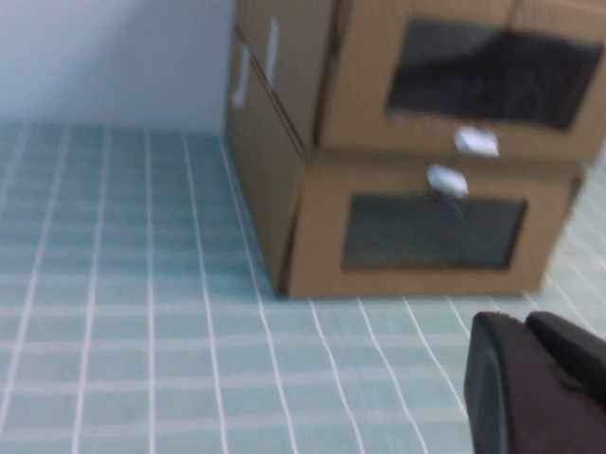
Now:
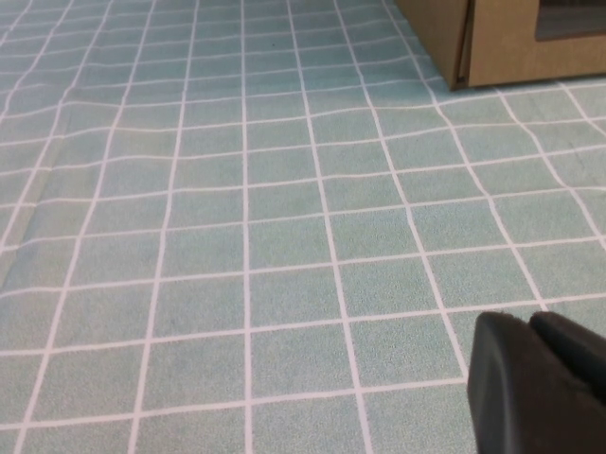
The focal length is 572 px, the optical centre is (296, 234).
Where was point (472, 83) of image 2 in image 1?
[291, 296]
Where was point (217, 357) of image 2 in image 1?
out of view
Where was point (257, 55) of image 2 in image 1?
[112, 232]
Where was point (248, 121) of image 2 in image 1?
[94, 311]
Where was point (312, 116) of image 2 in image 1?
[155, 311]
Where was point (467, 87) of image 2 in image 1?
[287, 297]
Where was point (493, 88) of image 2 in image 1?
[308, 299]
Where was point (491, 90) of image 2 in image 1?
[306, 300]
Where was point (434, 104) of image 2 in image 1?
[259, 309]
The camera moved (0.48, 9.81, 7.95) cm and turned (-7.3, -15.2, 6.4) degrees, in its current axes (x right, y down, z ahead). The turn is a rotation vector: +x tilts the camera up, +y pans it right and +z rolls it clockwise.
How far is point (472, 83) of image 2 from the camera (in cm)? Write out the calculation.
In image 1: (291, 296)
Lens distortion: small
Corrected for the turn = (291, 296) rotated by (7.3, 15.2, -6.4) degrees = (449, 215)
Disparity in y = 215 - 83 = 132 px
Pixels from centre = 215 - 234 = -19 px
Depth = (focal length * move down - pixels from centre * move ahead) / disparity = (572 * 9.81 - (-19) * 7.95) / 132 = (5611.32 - (-151.05)) / 132 = 5762.37 / 132 = 43.7 cm
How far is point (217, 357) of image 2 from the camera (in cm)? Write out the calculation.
In image 1: out of view, so can't triangulate
Depth: about 27.3 cm
